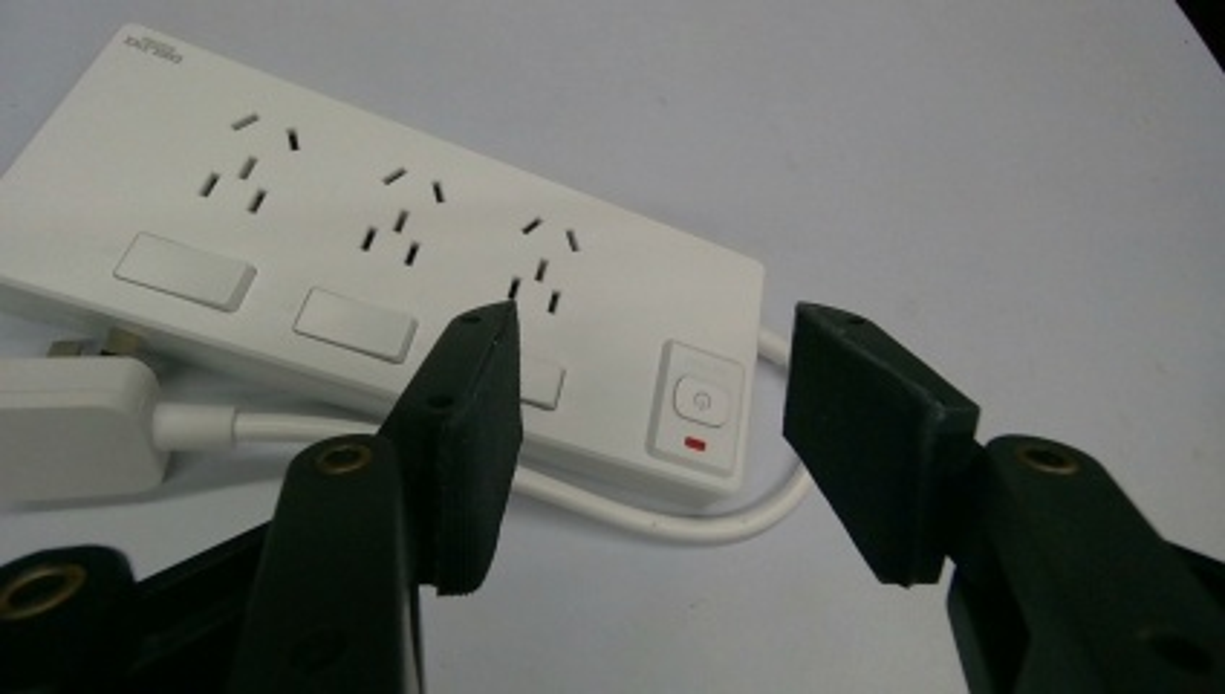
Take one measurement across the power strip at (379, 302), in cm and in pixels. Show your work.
Actual size ≈ 8.7 cm
Opposite edges: (349, 407), (427, 137)
Size in pixels = sqrt((427 - 349)^2 + (407 - 137)^2) = 281 px
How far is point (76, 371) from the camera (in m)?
0.140
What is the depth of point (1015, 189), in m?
0.330
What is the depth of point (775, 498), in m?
0.215
